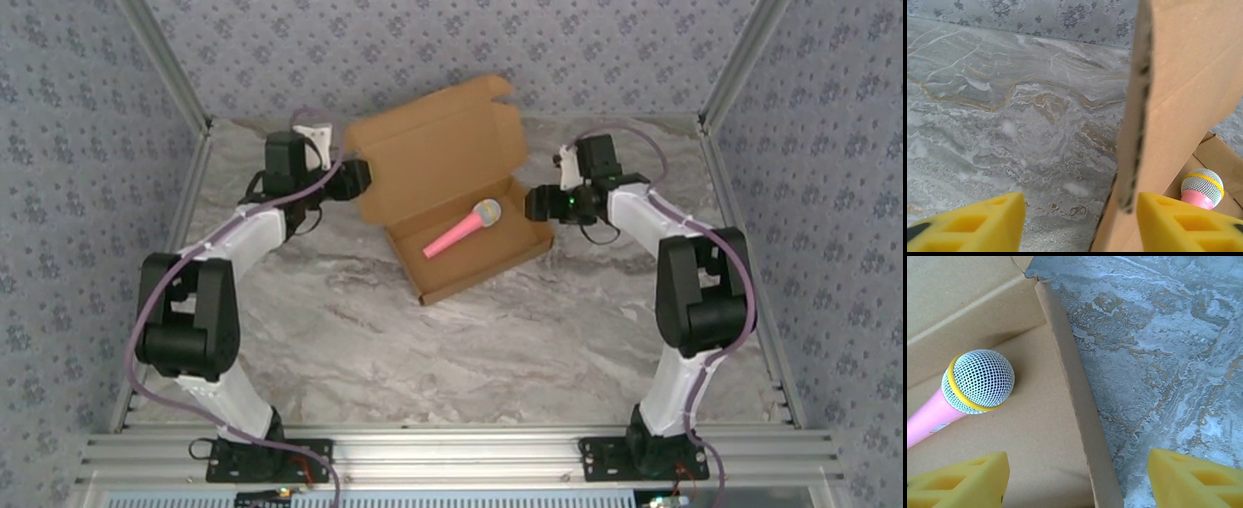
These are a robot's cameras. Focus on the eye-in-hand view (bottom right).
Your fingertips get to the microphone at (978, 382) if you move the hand 7.0 centimeters left, 1.0 centimeters up and 6.3 centimeters forward.
